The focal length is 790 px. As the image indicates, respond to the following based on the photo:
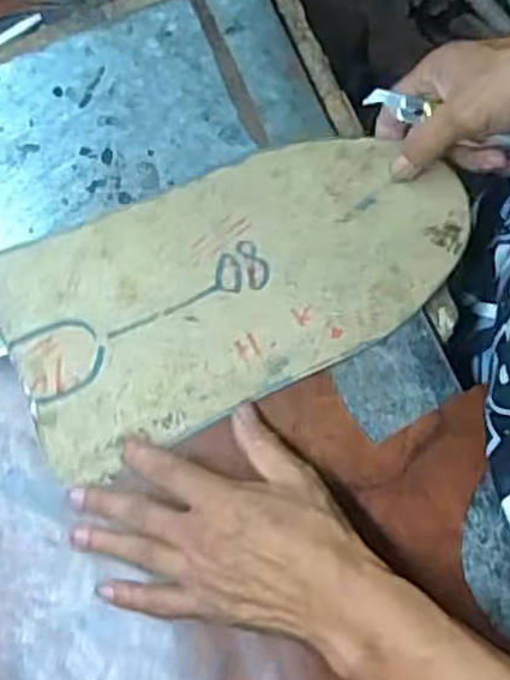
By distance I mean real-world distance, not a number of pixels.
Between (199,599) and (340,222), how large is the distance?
0.801 feet

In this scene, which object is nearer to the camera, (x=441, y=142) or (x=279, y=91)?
(x=441, y=142)

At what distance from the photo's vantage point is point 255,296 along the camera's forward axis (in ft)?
1.632

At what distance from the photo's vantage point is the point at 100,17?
0.565 m

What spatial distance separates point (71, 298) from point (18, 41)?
209 millimetres

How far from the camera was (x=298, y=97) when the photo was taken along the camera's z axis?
0.536m

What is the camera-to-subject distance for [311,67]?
0.551 m

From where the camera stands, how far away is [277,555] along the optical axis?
0.403m

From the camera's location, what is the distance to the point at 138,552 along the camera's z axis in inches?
17.52

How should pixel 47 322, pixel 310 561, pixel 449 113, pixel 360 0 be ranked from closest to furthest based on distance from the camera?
pixel 310 561 < pixel 449 113 < pixel 47 322 < pixel 360 0

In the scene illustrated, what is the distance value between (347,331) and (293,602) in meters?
0.167

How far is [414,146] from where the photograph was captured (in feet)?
1.559

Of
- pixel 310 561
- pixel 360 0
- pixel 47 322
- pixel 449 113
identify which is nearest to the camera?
pixel 310 561

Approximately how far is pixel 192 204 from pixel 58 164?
3.86 inches

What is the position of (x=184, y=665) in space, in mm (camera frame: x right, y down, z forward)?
(-39, 179, 441)

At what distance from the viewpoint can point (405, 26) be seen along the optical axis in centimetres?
172.9

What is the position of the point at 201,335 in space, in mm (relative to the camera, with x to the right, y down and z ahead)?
(-34, -4, 493)

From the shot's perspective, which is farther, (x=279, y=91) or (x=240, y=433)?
(x=279, y=91)

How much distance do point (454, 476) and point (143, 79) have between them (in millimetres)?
334

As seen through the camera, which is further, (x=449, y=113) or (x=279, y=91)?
(x=279, y=91)

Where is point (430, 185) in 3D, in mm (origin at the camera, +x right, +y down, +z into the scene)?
(112, -100, 507)

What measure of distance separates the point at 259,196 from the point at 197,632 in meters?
0.269

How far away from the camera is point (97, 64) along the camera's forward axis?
54.9 cm
